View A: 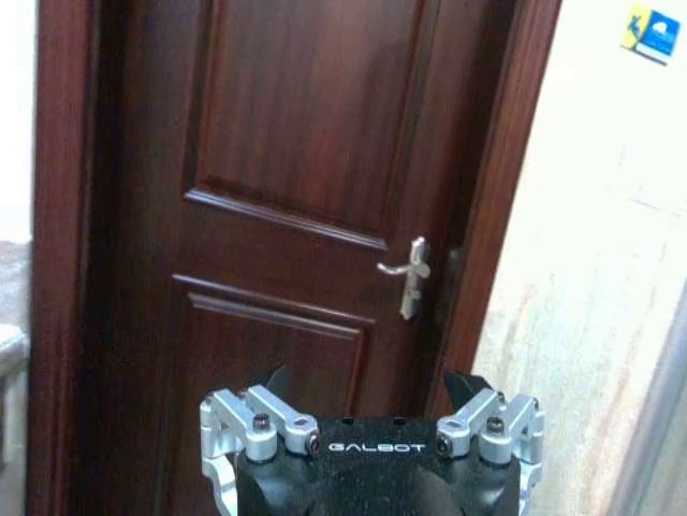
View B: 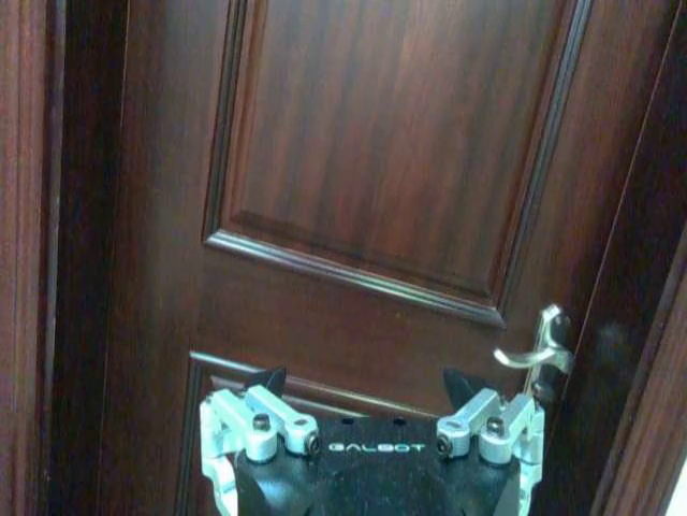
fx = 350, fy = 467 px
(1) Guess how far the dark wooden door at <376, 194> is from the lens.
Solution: About 51.8 centimetres
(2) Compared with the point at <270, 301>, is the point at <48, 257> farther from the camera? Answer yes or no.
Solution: No
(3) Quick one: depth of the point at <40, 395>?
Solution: About 42.5 centimetres
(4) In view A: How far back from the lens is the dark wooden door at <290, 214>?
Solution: About 79.2 centimetres
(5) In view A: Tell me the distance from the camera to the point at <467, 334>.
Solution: About 76.3 centimetres
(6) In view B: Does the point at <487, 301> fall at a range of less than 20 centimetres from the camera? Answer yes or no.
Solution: No
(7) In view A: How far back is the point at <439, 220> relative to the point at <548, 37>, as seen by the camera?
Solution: About 15.8 centimetres
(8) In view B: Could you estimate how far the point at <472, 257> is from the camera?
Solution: About 53.5 centimetres
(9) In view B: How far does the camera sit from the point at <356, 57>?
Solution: About 48.8 centimetres
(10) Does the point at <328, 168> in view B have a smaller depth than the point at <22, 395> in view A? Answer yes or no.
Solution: Yes
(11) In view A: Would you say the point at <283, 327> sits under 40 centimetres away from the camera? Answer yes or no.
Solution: No
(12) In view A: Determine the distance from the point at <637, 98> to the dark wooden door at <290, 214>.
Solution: About 78.1 centimetres
